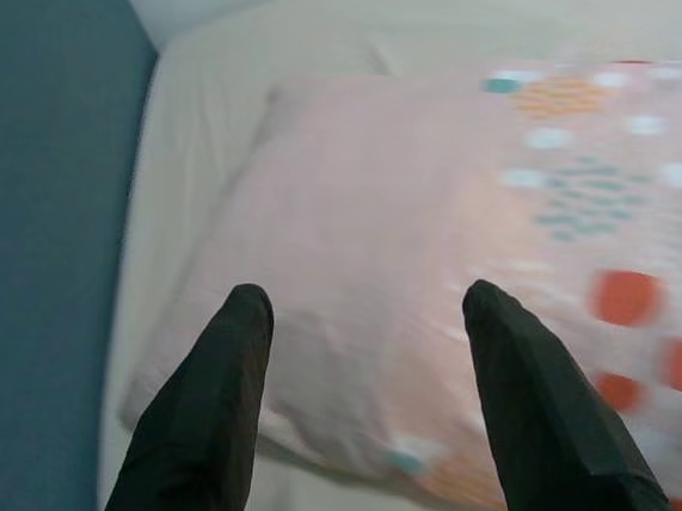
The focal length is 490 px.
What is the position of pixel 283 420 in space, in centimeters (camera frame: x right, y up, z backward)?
(-3.5, -10.2, -30.3)

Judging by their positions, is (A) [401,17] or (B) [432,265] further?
(A) [401,17]

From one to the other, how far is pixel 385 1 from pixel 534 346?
855mm

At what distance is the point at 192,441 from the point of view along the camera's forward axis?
0.209 ft

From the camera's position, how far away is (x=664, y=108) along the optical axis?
0.983 feet

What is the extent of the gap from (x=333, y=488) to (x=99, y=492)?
0.694 feet

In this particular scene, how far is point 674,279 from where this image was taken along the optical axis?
23.7 cm

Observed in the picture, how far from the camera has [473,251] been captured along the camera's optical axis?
10.88 inches

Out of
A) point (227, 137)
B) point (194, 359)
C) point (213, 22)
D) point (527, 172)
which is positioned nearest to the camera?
point (194, 359)

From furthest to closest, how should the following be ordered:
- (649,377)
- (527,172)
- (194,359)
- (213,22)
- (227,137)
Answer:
(213,22) → (227,137) → (527,172) → (649,377) → (194,359)

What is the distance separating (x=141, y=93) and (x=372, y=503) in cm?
71.3

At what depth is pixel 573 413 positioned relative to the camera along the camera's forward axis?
0.068m

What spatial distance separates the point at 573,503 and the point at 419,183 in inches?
10.43

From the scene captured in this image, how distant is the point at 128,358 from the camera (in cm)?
45.9

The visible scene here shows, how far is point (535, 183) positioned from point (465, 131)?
0.067m

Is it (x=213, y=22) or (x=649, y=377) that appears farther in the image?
(x=213, y=22)

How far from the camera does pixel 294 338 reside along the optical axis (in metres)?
0.303

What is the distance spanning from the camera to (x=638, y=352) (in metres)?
0.232

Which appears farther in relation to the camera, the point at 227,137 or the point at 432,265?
the point at 227,137

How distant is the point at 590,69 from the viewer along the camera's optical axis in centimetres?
34.9

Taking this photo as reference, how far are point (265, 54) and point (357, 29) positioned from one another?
0.155 meters

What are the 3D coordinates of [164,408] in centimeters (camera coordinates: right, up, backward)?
(-2.5, -2.1, -6.8)

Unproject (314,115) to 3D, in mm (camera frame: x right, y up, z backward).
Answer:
(-24, 126, -437)
